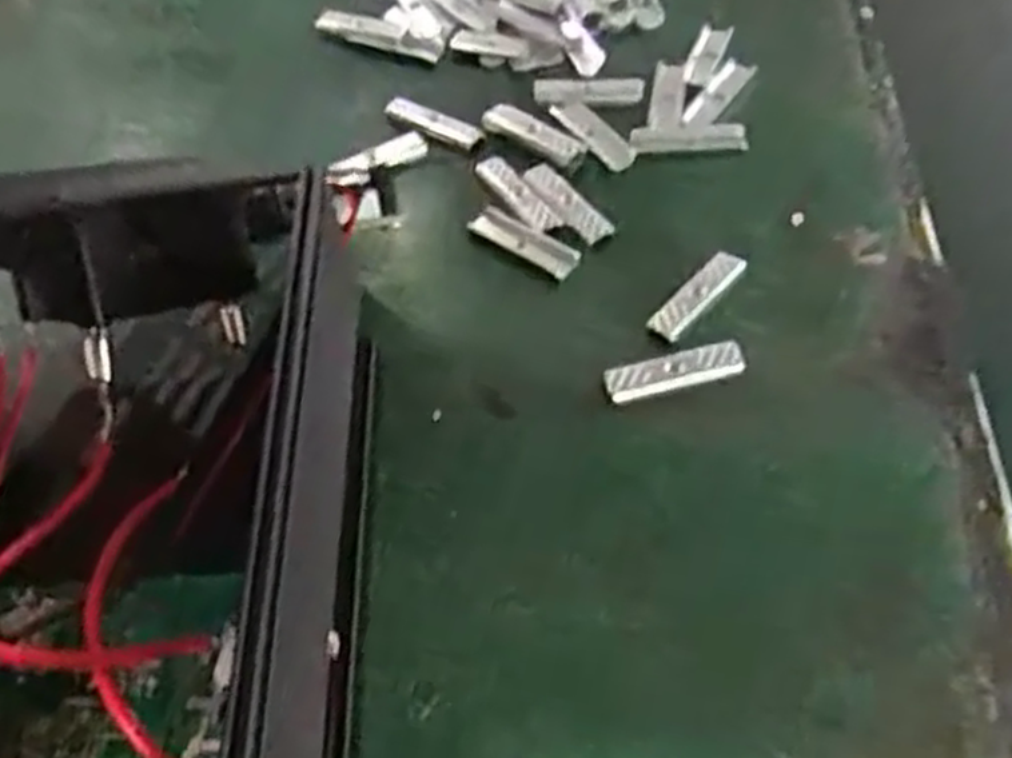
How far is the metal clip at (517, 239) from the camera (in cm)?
25.3
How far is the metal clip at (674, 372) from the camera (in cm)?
22.2
